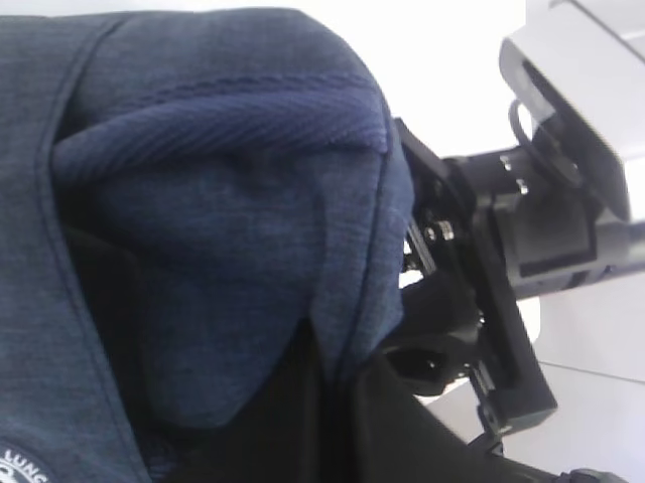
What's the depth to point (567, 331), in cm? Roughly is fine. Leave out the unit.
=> 101
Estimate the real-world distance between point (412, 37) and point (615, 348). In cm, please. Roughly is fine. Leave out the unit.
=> 79
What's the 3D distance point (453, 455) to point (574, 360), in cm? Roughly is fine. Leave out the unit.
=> 110
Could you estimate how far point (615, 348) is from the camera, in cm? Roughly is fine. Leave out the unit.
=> 101
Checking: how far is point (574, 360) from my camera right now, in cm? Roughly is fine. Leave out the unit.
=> 101
